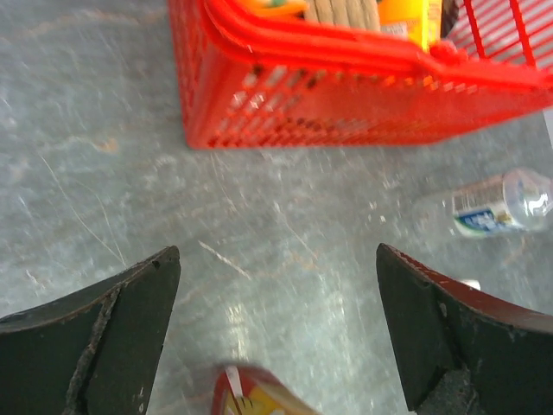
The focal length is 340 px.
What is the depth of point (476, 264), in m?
0.537
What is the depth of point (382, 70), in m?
0.203
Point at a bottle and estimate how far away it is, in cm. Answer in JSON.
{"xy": [513, 201], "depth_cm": 36.4}
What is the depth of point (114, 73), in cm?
35.6
